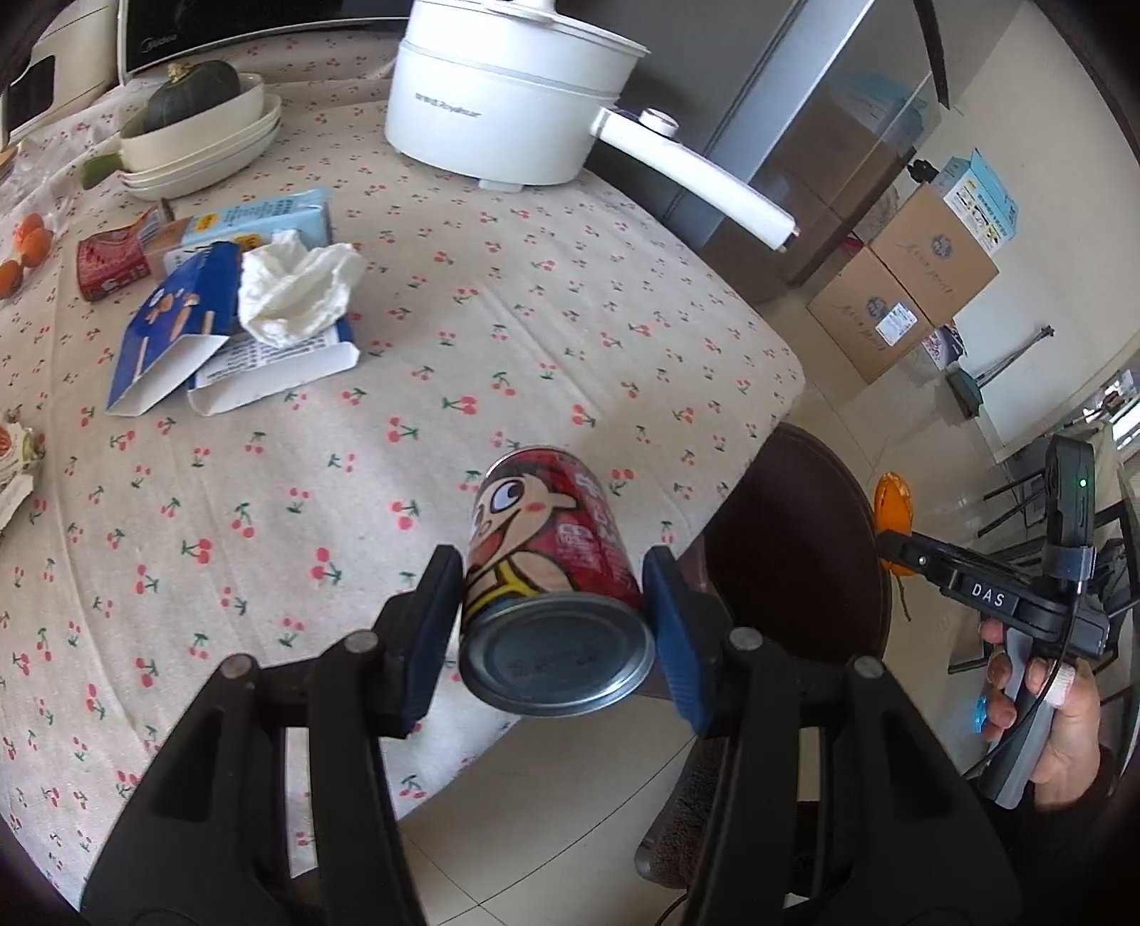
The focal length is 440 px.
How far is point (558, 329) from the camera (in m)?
0.28
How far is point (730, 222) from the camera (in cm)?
48.2
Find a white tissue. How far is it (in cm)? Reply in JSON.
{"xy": [294, 290], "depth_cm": 16.3}
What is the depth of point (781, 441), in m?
0.36
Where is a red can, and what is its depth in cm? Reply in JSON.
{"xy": [556, 635], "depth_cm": 9.4}
